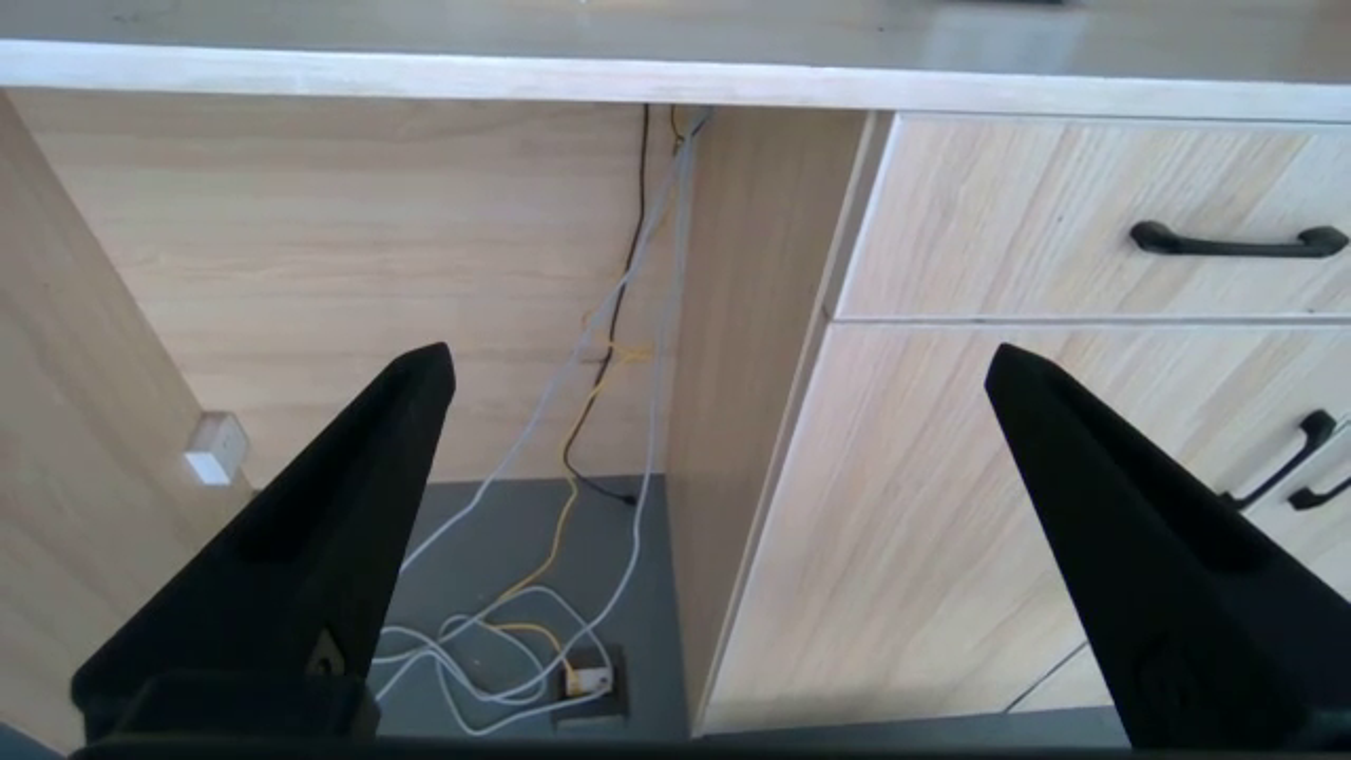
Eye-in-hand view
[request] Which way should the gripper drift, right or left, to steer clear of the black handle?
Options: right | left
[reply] left
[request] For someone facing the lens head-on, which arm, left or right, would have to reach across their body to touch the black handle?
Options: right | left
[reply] right
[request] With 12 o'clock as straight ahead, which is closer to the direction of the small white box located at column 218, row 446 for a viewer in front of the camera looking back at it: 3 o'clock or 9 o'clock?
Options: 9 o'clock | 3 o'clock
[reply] 3 o'clock
